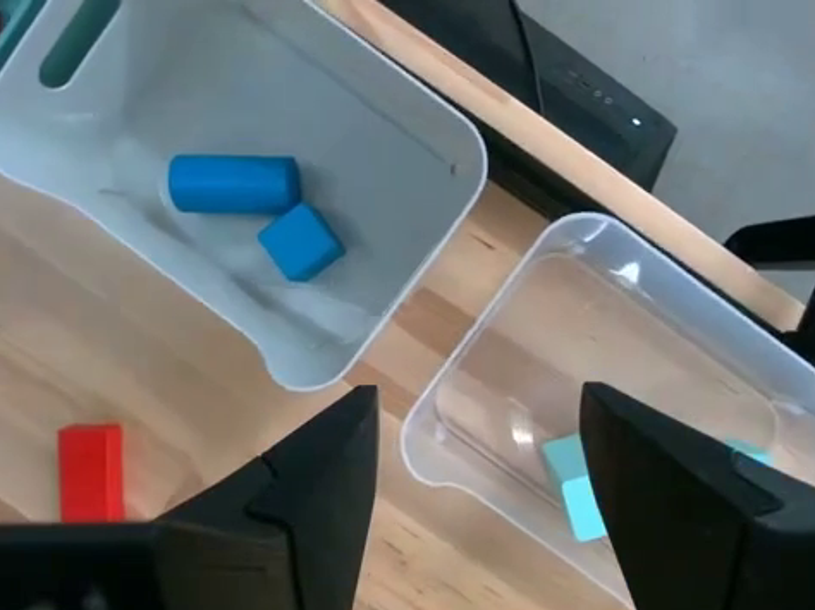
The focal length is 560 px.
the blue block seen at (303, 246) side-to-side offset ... left 79 mm
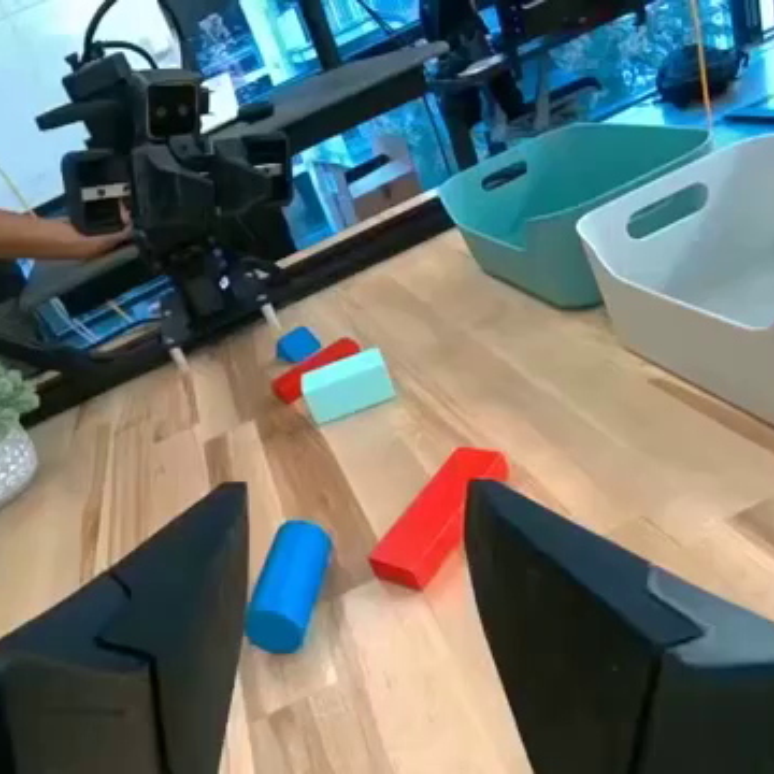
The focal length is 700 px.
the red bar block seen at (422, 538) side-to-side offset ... right 49 mm
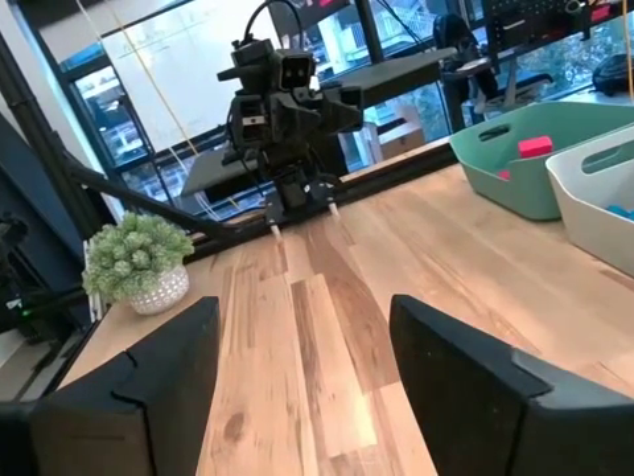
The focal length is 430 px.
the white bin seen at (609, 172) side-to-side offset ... right 315 mm
